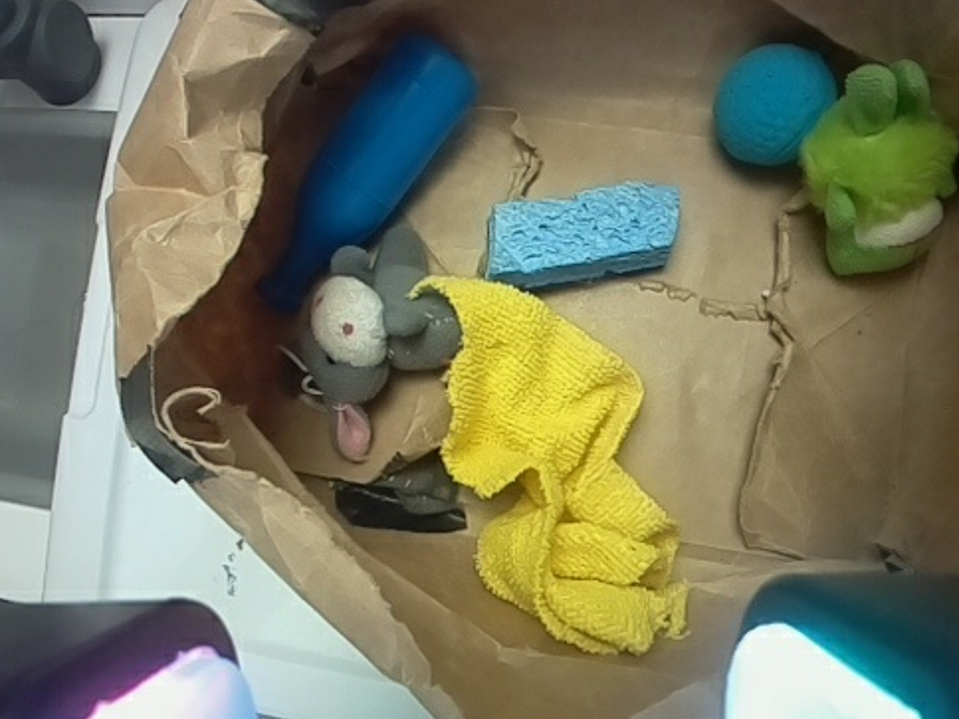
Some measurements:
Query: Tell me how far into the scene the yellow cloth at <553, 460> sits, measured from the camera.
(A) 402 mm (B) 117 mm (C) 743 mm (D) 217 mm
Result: (D) 217 mm
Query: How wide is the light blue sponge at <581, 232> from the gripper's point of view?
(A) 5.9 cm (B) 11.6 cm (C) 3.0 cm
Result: (C) 3.0 cm
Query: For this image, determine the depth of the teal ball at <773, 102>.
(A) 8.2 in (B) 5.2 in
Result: (A) 8.2 in
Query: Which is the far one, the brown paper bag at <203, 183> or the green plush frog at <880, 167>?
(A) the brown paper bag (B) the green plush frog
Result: (B) the green plush frog
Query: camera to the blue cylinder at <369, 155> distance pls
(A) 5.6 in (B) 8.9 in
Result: (B) 8.9 in
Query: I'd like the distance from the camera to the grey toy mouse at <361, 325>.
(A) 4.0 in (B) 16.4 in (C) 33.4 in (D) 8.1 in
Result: (D) 8.1 in
